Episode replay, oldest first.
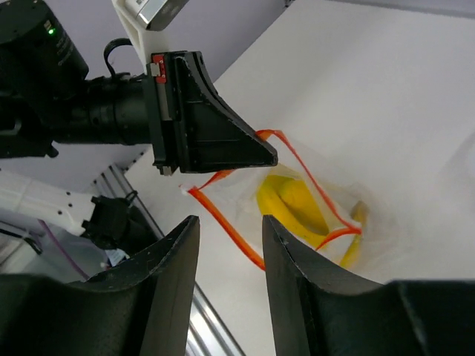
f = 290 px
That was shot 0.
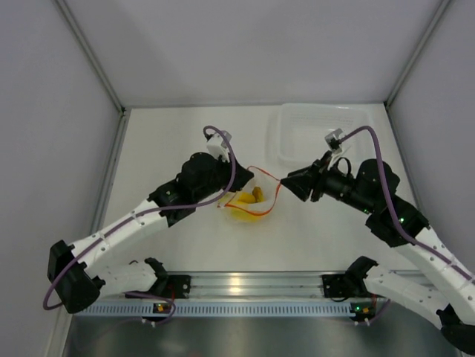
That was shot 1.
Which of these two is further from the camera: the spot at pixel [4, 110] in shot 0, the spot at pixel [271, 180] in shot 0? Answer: spot at pixel [271, 180] in shot 0
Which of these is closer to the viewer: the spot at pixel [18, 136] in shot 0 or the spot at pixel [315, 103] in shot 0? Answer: spot at pixel [18, 136] in shot 0
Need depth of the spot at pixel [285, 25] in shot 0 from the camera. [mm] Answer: 776
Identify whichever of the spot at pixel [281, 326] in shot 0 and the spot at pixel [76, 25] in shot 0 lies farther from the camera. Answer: spot at pixel [76, 25] in shot 0
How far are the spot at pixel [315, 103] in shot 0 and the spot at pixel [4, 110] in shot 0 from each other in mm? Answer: 513
